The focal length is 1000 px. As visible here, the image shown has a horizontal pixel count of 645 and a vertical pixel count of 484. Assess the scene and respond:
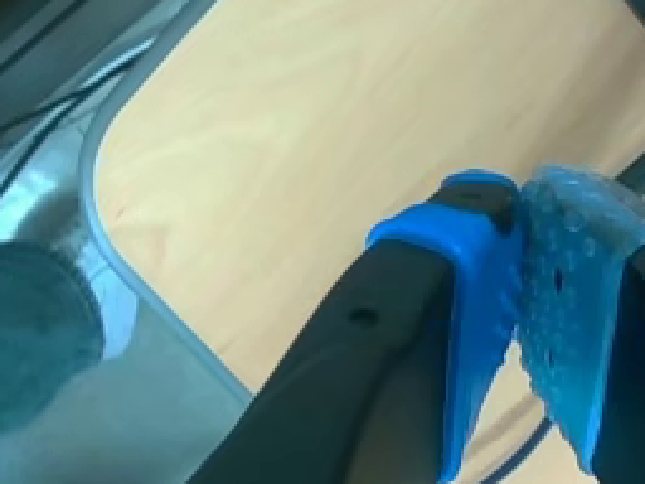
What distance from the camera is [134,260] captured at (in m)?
0.444

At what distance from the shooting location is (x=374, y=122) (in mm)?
428

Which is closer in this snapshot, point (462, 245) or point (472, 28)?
point (462, 245)

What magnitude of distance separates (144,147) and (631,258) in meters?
0.350

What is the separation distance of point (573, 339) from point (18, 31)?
1.786 ft

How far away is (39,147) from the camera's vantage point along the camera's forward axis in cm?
121.6

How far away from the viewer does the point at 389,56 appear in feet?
1.381

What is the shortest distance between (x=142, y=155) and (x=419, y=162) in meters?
0.119

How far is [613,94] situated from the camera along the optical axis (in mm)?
425

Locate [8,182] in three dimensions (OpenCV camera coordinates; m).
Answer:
(-0.372, -0.073, 1.228)

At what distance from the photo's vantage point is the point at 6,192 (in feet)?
4.039

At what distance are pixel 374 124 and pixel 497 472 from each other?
17.4 cm

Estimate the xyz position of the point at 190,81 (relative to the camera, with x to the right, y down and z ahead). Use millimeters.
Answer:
(-55, -68, 423)

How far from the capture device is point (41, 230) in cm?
124.2

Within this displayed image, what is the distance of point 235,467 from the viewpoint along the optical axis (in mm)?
74

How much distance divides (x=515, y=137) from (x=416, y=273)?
34.1 centimetres

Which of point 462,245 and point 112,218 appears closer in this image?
point 462,245

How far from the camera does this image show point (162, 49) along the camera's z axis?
1.386ft

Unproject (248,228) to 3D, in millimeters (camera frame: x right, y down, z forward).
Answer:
(-31, -7, 440)

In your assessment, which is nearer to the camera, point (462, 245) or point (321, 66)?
point (462, 245)

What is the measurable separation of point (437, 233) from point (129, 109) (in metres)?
0.337
